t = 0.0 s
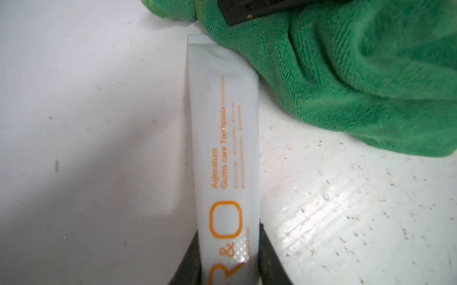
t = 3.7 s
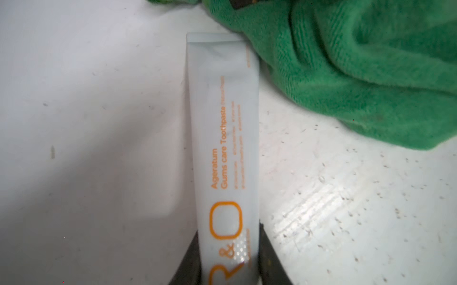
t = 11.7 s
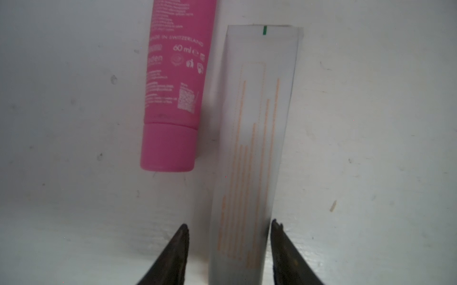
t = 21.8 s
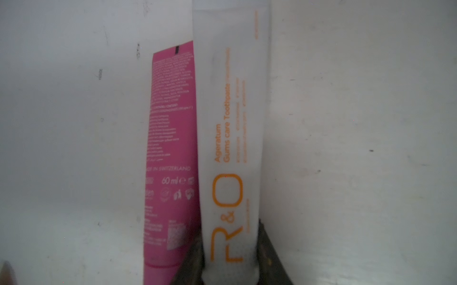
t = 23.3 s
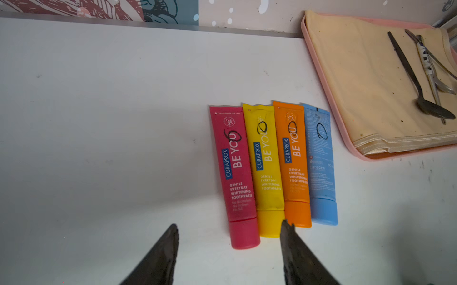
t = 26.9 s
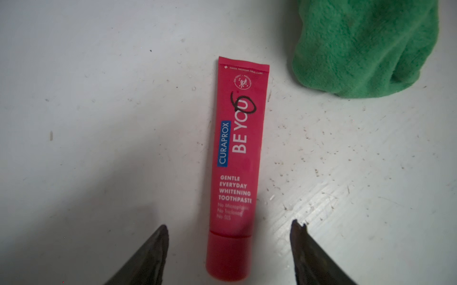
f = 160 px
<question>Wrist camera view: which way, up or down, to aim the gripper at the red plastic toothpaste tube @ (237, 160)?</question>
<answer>Up.</answer>
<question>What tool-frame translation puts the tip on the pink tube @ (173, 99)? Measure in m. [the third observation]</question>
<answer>Left by 0.029 m / up by 0.068 m / forward by 0.023 m.</answer>
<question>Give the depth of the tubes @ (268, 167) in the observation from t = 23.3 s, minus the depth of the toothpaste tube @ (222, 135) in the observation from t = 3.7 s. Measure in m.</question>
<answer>0.091 m.</answer>
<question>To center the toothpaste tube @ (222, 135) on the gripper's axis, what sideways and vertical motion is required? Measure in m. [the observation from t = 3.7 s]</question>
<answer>Left by 0.003 m / up by 0.052 m.</answer>
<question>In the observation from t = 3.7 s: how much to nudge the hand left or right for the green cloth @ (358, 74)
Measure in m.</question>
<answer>Right by 0.059 m.</answer>
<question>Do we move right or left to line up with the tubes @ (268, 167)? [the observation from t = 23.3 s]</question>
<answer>Right.</answer>
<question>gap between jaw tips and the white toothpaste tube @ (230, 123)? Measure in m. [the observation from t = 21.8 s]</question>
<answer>0.059 m.</answer>
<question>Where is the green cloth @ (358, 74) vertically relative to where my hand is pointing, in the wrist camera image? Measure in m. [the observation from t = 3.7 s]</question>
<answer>Up by 0.080 m.</answer>
